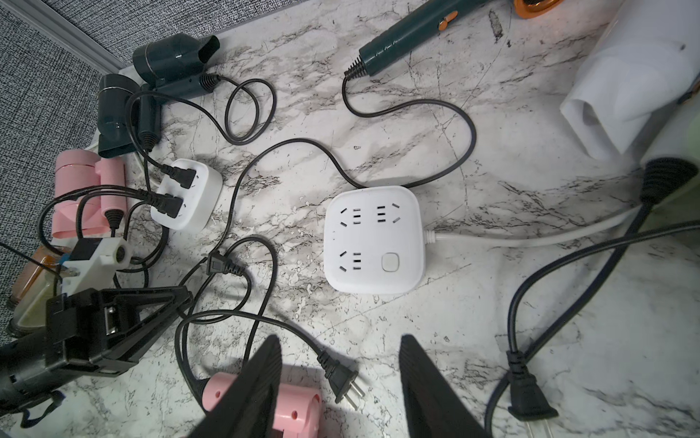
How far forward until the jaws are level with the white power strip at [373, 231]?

0.147 metres

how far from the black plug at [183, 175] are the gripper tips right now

0.361 metres

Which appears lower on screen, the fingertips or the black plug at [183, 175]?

The fingertips

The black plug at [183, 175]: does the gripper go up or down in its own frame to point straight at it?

Down

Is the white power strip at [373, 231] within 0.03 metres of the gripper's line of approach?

No

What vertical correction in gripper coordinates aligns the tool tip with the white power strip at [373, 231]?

Down 0.036 metres

